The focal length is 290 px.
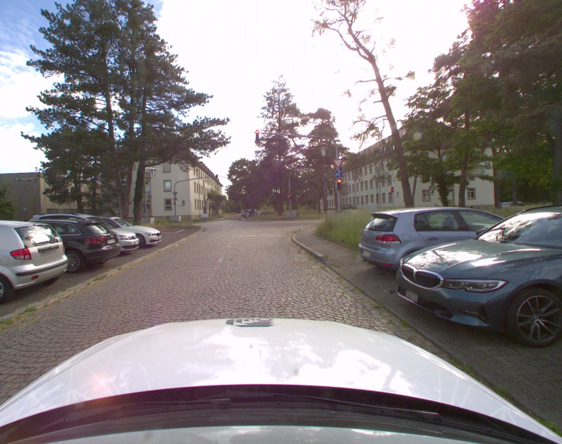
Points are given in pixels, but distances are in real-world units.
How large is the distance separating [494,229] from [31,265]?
26.9 ft

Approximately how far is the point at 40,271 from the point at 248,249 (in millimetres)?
6954

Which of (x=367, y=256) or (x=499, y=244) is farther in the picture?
(x=367, y=256)

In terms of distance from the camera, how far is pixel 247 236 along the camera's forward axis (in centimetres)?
1642

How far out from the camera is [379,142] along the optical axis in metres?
26.4

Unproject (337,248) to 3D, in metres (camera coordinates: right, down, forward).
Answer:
(1.87, 0.90, 10.42)

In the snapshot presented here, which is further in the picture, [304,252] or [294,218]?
[294,218]

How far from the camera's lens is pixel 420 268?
13.9ft

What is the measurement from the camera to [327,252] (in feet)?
31.8

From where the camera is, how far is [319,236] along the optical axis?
48.9 feet

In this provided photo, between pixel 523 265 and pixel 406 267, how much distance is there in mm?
1258

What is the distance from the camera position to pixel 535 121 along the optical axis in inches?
299

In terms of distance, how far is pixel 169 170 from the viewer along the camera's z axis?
57565mm

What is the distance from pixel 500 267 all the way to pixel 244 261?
6.24 m

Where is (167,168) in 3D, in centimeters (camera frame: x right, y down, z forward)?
(-2155, -1000, 5182)

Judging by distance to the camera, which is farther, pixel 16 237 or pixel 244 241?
pixel 244 241

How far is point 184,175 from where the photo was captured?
5216 centimetres

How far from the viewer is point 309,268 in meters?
7.77

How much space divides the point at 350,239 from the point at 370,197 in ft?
211

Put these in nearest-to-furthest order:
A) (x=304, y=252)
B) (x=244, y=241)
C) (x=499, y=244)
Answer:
(x=499, y=244) → (x=304, y=252) → (x=244, y=241)

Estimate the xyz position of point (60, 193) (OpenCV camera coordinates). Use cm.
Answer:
(-3518, -442, 4204)

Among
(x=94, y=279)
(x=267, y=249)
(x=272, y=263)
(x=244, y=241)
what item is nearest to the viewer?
(x=94, y=279)

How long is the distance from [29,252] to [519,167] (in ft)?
87.6
